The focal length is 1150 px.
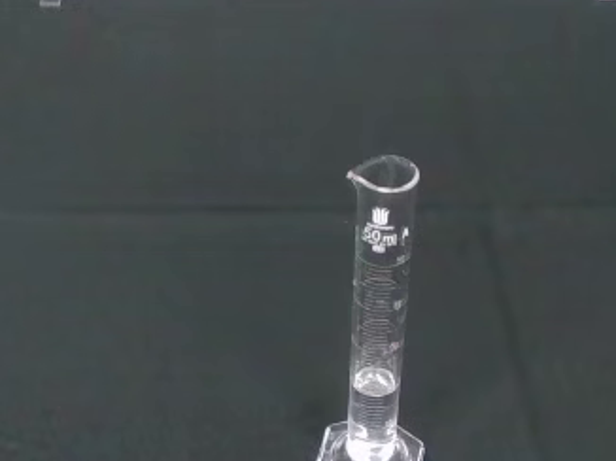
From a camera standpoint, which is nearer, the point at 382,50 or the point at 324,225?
the point at 324,225

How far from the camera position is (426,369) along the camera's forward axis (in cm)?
68.6

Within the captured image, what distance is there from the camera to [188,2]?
103.6cm

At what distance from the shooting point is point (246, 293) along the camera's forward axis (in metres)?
0.736

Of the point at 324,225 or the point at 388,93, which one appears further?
the point at 388,93

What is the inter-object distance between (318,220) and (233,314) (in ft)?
0.361

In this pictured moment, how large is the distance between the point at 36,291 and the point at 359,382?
0.843ft

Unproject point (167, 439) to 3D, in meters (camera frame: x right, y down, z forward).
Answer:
(-0.079, 0.117, 0.642)

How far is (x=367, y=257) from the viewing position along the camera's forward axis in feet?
1.717

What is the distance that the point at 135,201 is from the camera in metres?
0.811

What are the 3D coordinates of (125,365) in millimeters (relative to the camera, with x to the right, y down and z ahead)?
(-109, 81, 686)

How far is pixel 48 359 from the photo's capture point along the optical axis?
0.690 m

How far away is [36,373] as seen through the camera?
0.681 meters

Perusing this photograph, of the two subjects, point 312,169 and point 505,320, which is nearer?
point 505,320

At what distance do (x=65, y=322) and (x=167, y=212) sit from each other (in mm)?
122

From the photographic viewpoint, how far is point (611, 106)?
910mm

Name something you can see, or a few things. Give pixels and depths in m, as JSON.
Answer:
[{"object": "cylinder", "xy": [378, 339], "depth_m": 0.555}]

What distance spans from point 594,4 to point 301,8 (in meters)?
0.261
